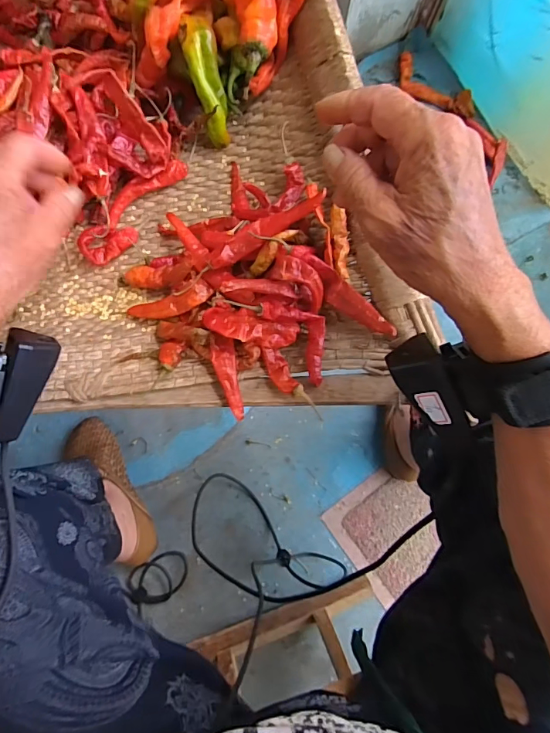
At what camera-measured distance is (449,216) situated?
0.658ft

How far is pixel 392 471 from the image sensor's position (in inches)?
29.17

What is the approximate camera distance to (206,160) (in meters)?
0.40

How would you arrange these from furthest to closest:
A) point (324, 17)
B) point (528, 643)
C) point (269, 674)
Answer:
point (269, 674), point (324, 17), point (528, 643)

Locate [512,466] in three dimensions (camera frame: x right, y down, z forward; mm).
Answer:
(131, 54, 254)

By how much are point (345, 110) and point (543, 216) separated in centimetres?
79.3

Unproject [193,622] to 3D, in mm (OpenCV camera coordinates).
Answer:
(-127, 383, 690)

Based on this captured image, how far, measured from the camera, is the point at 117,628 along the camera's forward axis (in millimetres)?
342

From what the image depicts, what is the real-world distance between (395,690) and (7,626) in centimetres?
29.6

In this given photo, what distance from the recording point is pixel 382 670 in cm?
39.7

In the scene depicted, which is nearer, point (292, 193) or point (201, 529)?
point (292, 193)

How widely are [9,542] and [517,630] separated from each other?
1.099ft

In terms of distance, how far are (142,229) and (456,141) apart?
0.914ft

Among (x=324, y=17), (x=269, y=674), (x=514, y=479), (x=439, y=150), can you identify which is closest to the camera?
(x=439, y=150)

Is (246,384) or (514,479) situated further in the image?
(246,384)

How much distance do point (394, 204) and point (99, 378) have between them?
9.85 inches

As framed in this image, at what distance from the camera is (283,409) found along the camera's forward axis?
29.62 inches

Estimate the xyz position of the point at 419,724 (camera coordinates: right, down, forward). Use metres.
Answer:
(0.104, 0.260, 0.351)

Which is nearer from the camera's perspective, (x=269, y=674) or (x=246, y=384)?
(x=246, y=384)

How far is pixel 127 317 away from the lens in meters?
0.36

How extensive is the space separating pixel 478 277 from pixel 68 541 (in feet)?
1.14

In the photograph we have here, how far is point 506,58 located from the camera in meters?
0.77

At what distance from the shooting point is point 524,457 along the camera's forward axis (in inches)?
9.58
